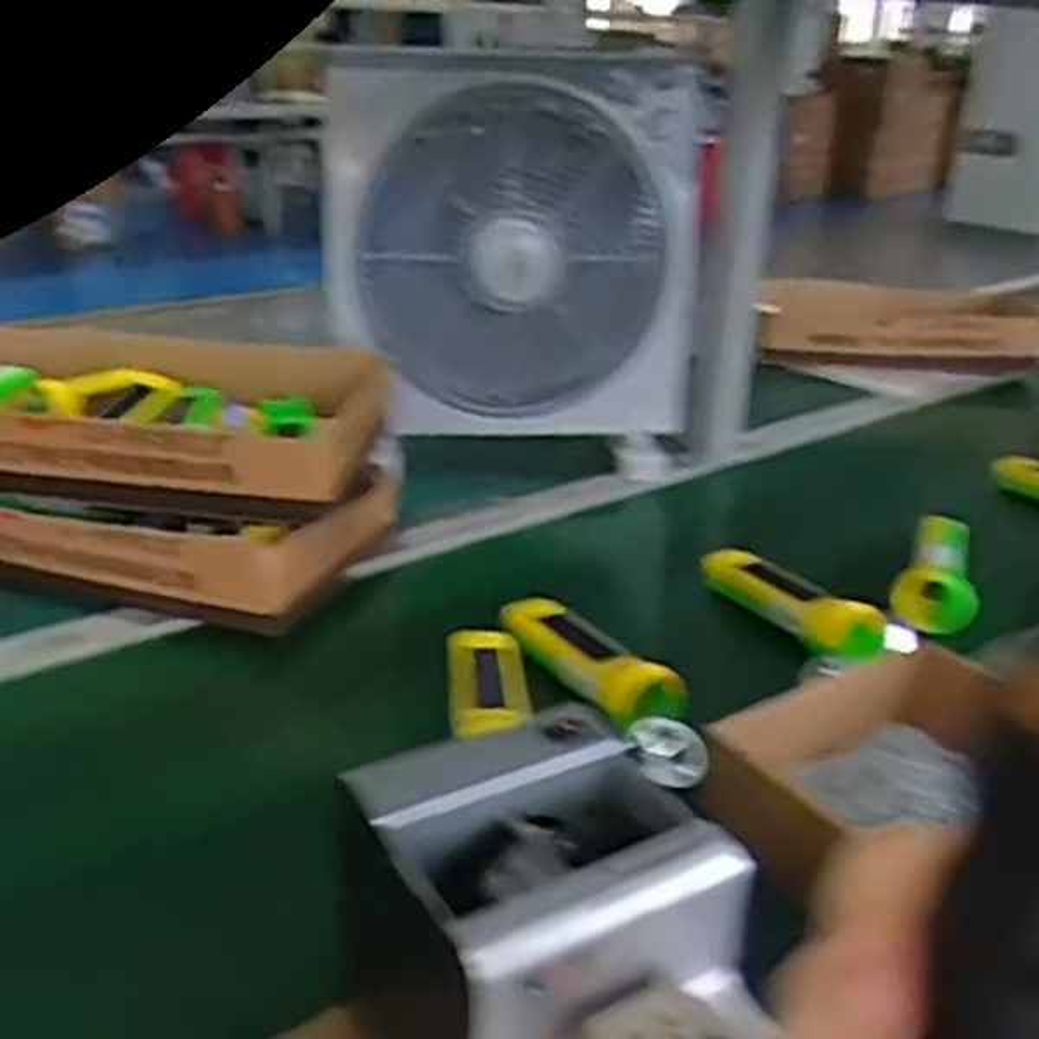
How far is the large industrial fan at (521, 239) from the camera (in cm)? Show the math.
Edge pixels: (323, 239), (700, 239)
True size ≈ 37.8 cm
Size in the image = 700 - 323 = 377 px
Focal length ≈ 1100 px
Depth = focal length * true size / size in the image = 1100 * 37.8 / 377 = 110.3 cm
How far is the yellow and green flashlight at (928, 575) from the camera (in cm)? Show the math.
Edge pixels: (933, 514), (933, 637)
True size ≈ 10.6 cm
Size in the image = 637 - 514 = 123 px
Depth = focal length * true size / size in the image = 1100 * 10.6 / 123 = 94.8 cm
